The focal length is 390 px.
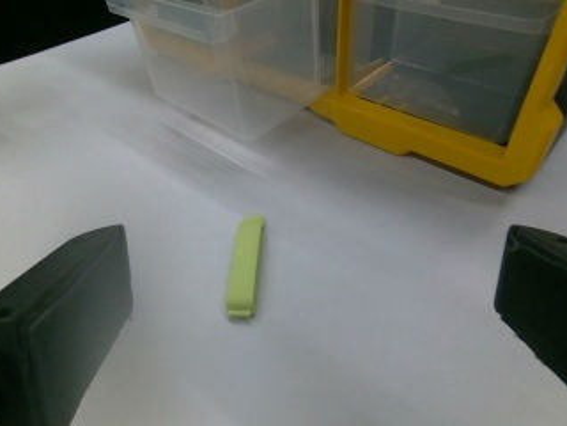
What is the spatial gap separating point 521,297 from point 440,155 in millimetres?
170

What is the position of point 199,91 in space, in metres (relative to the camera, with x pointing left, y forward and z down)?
(0.055, 0.251, -0.080)

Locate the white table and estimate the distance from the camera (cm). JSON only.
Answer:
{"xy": [399, 267], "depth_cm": 19.6}

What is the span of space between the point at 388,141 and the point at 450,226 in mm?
76

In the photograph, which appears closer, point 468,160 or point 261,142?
point 468,160

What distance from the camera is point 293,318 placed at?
0.180 metres

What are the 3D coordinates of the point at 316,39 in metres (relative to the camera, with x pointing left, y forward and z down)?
(-0.021, 0.244, -0.110)

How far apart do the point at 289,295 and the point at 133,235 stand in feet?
0.333

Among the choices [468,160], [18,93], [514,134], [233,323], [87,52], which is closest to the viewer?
[233,323]

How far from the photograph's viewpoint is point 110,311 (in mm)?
78

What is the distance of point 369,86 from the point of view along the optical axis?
26.4 cm

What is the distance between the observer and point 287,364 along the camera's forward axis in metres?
0.164

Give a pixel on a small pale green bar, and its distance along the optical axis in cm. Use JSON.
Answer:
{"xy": [247, 265], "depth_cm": 19.6}

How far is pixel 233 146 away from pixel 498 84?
0.172 metres

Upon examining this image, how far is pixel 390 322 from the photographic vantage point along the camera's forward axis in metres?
0.175

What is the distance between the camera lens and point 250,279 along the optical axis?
0.624 feet

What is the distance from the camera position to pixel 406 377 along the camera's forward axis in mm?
157

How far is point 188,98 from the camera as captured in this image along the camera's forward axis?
267mm
